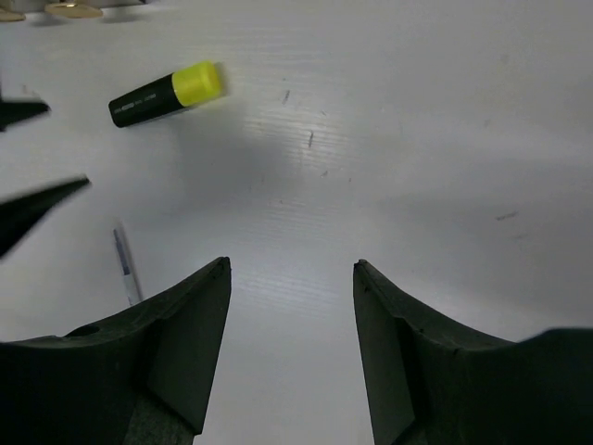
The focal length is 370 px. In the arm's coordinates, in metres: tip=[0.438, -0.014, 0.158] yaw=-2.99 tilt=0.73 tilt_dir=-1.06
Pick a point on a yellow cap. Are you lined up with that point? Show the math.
Yellow cap: at (196, 83)
Spot straight below the gripper: (352, 210)
Offset right in the image ≈ -0.119 m
Offset up in the image ≈ 0.095 m
Image right, in the arm's axes = (cos(yaw), sin(yaw)) = (cos(-2.99), sin(-2.99)) = (-0.989, -0.151)
Image up, in the arm's axes = (-sin(yaw), cos(yaw)) = (0.151, -0.989)
Move = offset right × image right + offset up × image up = -0.119 × (-0.989, -0.151) + 0.095 × (0.151, -0.989) = (0.132, -0.076) m
Target = tip + move = (0.438, -0.014) + (0.132, -0.076) = (0.570, -0.090) m
Distance to move = √(0.132² + (-0.076)²) = 0.152 m
Lined up (within 0.02 m)? 0.152 ≥ 0.02, so no
